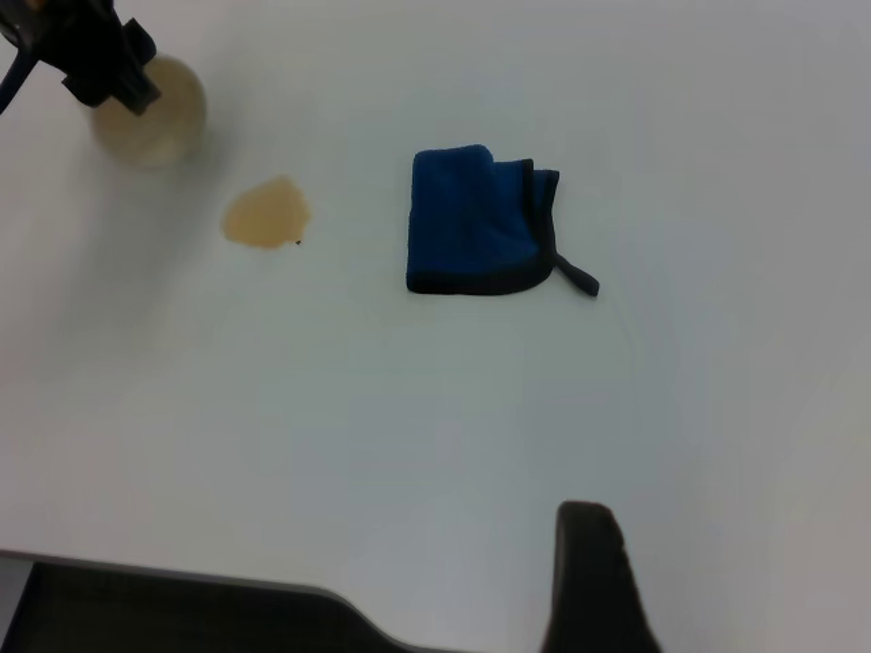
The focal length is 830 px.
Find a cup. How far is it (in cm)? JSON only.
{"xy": [150, 117], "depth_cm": 62.0}
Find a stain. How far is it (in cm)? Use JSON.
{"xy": [268, 215], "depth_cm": 61.4}
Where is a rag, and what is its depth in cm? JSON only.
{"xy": [475, 221], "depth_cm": 59.1}
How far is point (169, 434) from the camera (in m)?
0.519
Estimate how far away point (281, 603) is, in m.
0.467
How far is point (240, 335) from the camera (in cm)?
55.8
